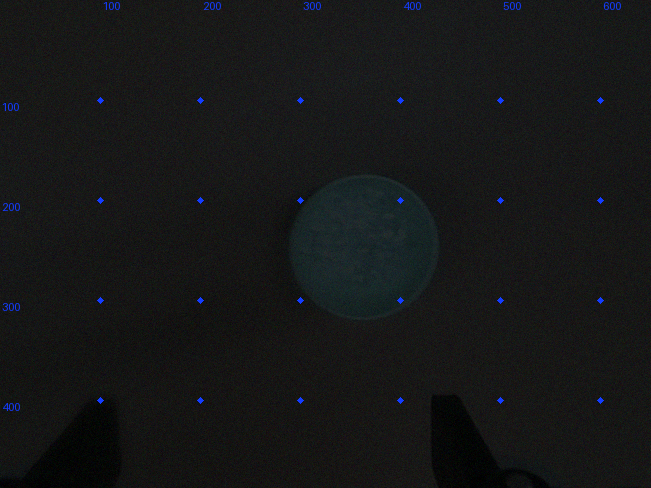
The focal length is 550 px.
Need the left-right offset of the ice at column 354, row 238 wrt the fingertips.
Probably 5.5 centimetres right.
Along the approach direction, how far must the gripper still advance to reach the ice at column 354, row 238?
Around 36.2 centimetres forward.
